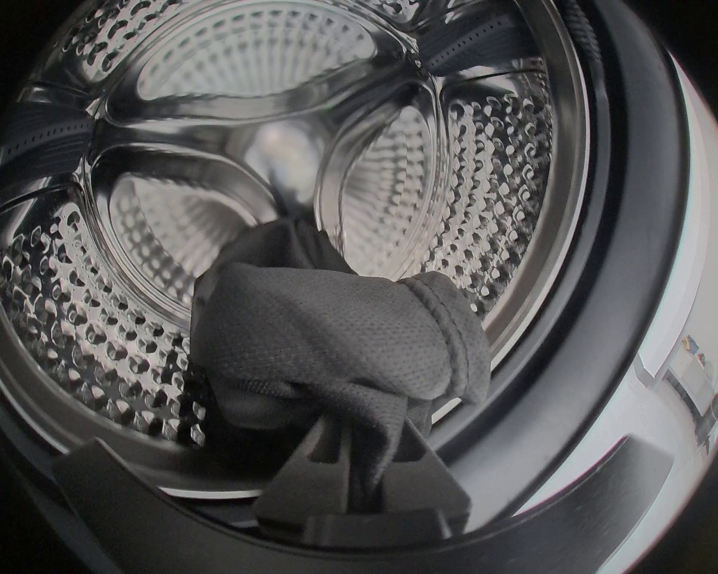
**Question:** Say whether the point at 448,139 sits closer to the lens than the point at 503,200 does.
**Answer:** no

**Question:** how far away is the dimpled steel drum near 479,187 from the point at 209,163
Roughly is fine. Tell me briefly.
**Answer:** I get 13 in.

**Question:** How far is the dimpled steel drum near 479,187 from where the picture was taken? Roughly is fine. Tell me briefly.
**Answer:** I'd say 9 in.

